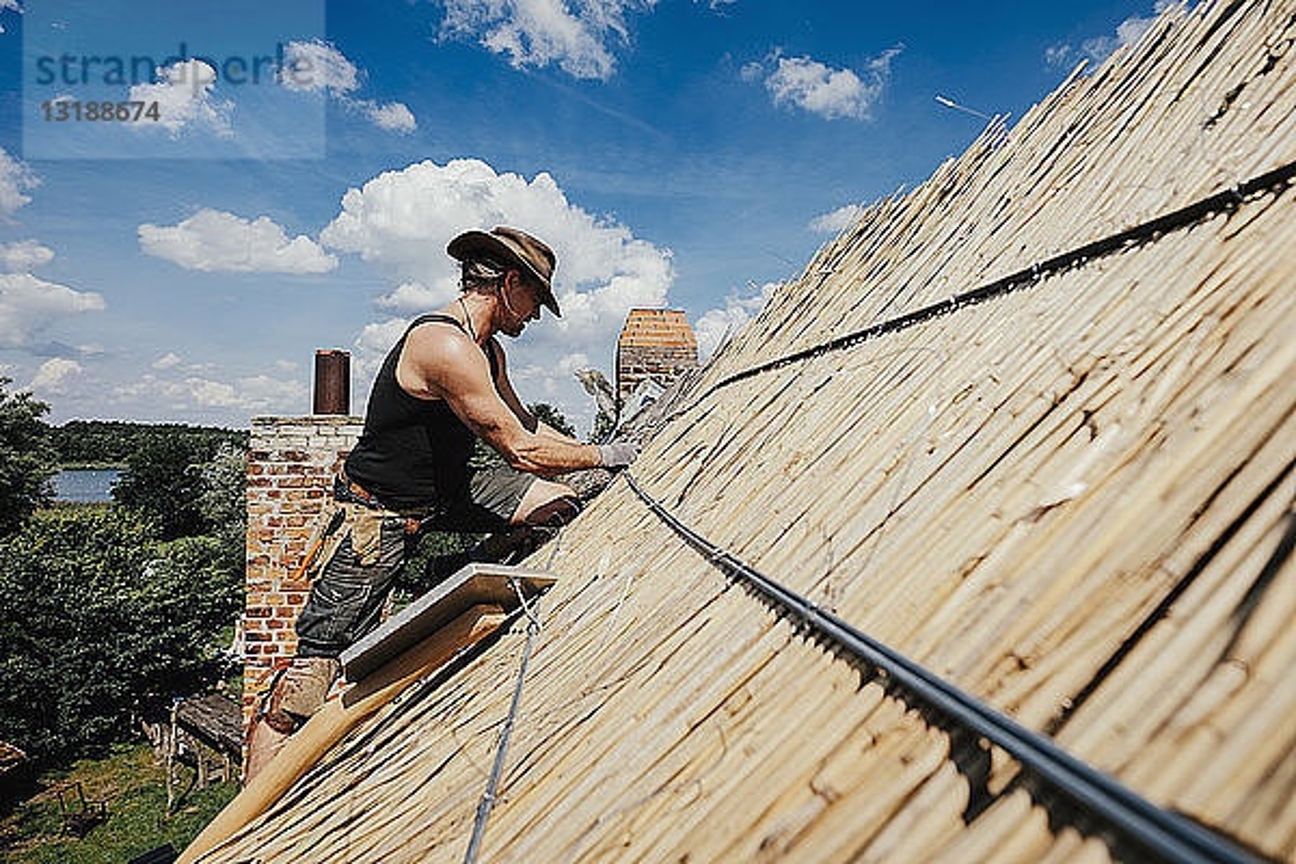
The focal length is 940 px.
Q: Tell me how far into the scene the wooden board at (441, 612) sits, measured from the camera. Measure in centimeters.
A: ~229.5 cm
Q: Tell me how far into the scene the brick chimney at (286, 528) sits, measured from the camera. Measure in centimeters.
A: ~479.3 cm
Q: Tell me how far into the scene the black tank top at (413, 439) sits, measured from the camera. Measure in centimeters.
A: ~278.1 cm
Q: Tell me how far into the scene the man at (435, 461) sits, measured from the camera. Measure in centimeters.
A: ~284.3 cm
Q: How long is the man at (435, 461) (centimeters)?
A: ~178.5 cm
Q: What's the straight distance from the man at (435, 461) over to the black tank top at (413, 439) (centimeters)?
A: ~10.3 cm
